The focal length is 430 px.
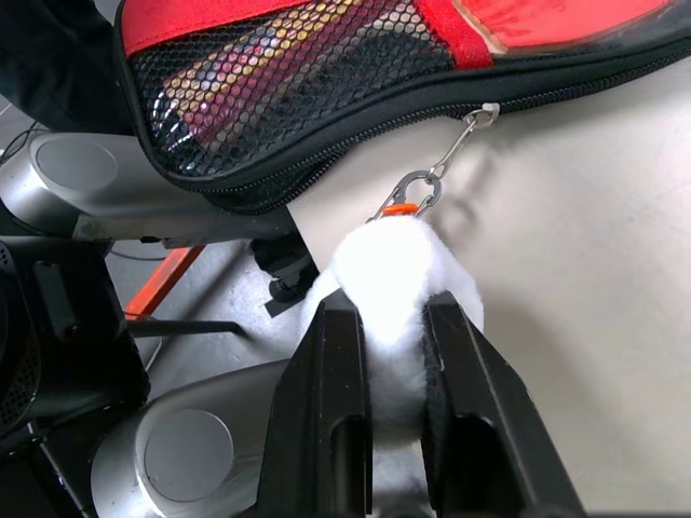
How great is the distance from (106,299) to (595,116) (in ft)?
1.047

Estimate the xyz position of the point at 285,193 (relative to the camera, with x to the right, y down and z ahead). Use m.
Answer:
(-0.020, -0.025, 0.160)

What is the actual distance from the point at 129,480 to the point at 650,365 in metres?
0.260

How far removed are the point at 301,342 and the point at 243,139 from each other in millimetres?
101

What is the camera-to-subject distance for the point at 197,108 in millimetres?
160

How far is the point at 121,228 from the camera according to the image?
0.373 m

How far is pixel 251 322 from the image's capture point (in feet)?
3.081

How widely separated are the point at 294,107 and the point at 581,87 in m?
0.096

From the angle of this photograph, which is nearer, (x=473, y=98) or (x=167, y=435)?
(x=473, y=98)

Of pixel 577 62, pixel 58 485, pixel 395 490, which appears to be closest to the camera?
pixel 395 490

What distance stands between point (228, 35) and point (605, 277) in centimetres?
16.1

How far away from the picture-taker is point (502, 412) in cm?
6.2

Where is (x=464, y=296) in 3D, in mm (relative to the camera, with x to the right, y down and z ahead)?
(25, 8, 87)

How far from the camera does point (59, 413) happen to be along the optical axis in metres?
0.259

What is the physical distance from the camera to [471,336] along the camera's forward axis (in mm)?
71

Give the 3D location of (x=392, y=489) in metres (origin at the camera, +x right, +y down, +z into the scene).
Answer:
(0.011, 0.046, 0.085)

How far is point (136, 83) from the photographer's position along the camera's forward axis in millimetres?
172

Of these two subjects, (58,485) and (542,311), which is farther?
(58,485)

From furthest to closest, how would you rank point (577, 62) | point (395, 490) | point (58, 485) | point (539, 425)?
point (58, 485), point (577, 62), point (395, 490), point (539, 425)

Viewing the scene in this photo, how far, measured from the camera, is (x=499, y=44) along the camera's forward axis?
13.7cm

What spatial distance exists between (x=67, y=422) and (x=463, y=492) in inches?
11.16

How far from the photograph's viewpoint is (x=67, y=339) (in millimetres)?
270
